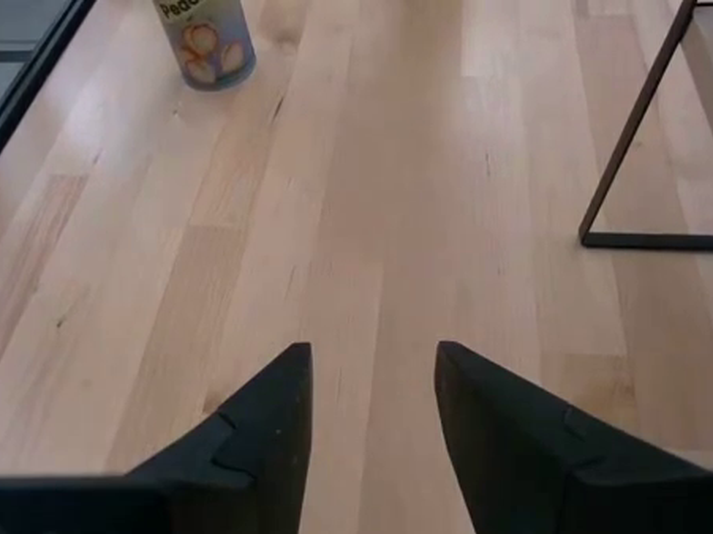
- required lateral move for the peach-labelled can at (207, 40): left
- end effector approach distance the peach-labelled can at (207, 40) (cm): 34.6
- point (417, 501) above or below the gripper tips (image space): below
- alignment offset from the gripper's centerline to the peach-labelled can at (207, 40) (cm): left by 11.0 / up by 9.6
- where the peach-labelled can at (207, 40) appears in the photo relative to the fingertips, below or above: above
